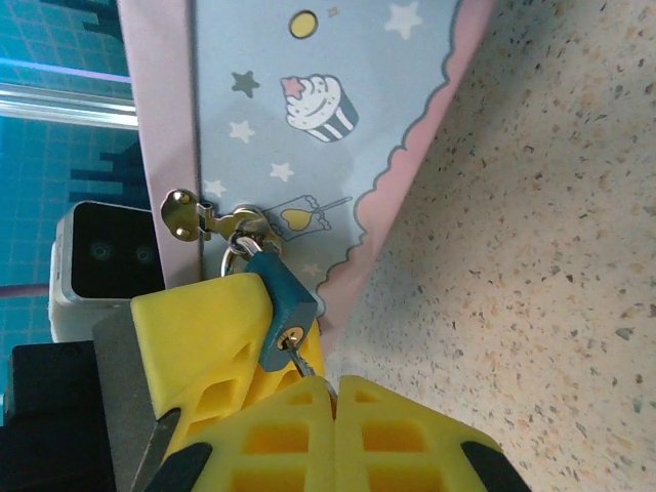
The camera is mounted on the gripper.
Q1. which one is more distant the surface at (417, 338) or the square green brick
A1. Not found

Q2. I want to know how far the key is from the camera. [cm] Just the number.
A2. 11.1

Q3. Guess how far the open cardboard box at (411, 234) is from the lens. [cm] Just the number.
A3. Can't see any open cardboard box

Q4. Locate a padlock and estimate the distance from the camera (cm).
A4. (277, 305), 10.4 centimeters

